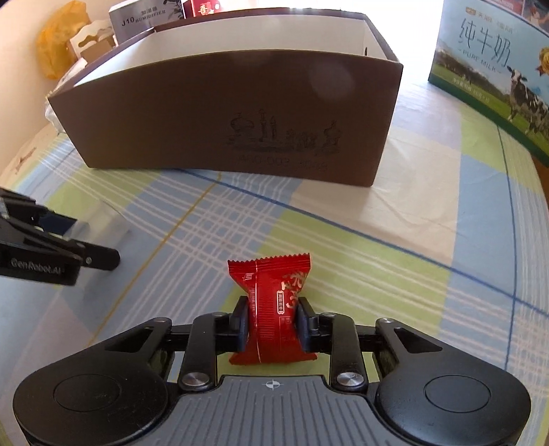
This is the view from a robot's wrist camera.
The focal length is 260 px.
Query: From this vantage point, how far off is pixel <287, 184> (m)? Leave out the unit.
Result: 0.233
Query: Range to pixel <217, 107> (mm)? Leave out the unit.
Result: 186
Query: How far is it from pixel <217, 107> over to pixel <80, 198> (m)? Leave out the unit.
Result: 0.203
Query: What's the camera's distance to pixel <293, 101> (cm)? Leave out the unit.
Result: 17.1
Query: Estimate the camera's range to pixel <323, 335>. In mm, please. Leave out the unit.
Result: 93
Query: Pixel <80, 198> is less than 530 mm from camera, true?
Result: yes
